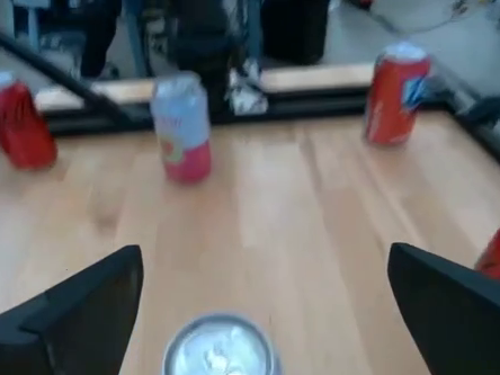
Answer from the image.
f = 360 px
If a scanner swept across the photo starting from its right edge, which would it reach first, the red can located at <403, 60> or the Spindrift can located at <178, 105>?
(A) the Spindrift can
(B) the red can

(B)

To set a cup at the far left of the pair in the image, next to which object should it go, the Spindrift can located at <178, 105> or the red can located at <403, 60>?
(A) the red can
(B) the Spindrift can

(B)

